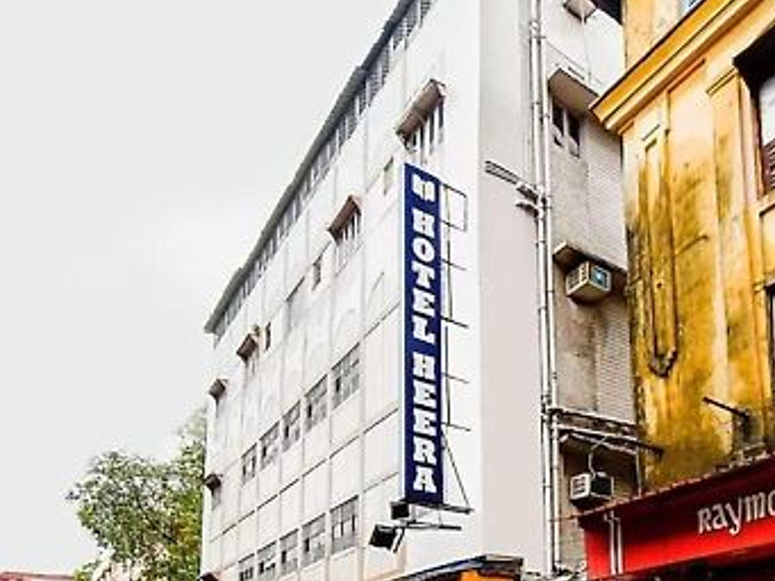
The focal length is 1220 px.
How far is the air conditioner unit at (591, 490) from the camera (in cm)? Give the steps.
Endpoints: (568, 488), (614, 488)
True size ≈ 30.8 cm
Size in pixels = 614 - 568 = 46 px
Distance from the camera = focal length × true size / size in pixels = 1220 × 30.8 / 46 = 816.9 cm
